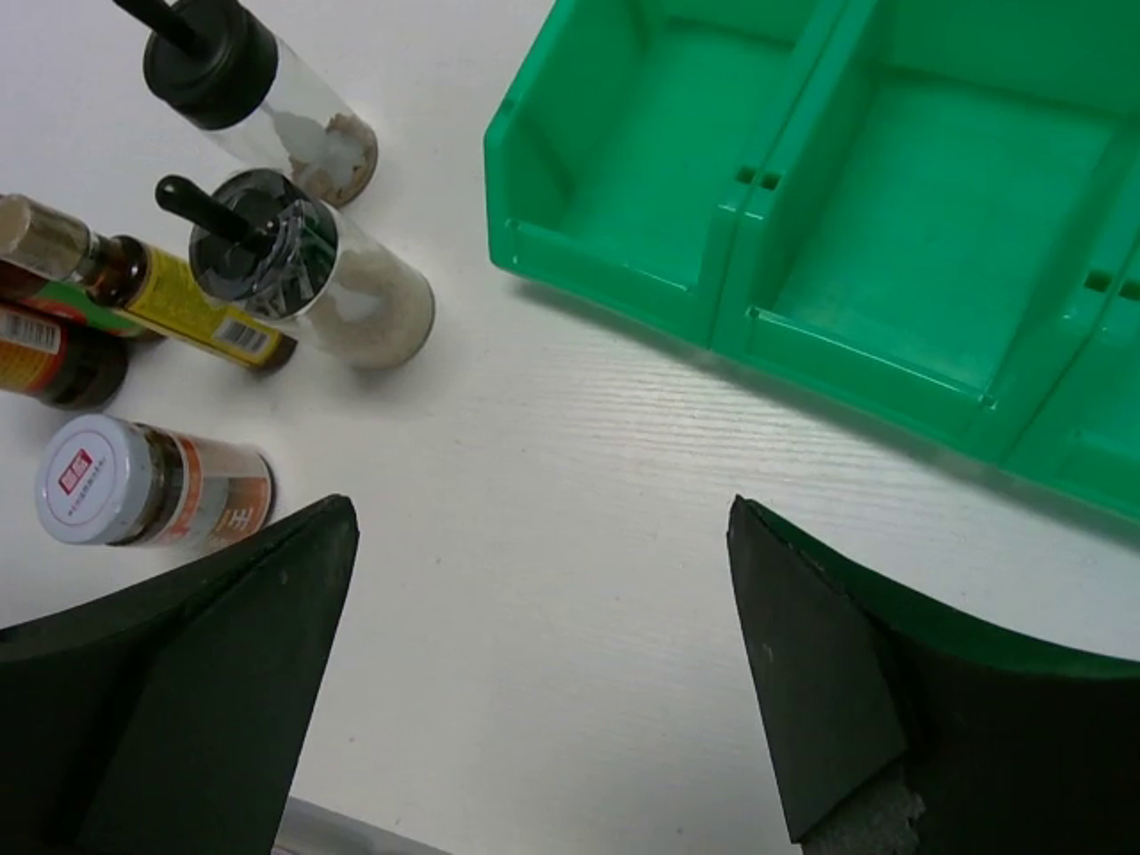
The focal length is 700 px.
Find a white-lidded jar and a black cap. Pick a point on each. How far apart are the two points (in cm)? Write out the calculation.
White-lidded jar: pixel (120, 481), depth ≈ 31.2 cm
Black cap: pixel (216, 84), depth ≈ 32.4 cm
Offset across the image ≈ 18.9 cm
Depth offset = 32.4 − 31.2 = 1.2 cm
Straight-line distance = √(offset across the image² + depth offset²) = √(18.9² + 1.2²) = 18.9 cm
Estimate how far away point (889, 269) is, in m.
0.311
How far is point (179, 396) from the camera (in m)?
0.437
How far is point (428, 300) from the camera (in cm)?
38.0
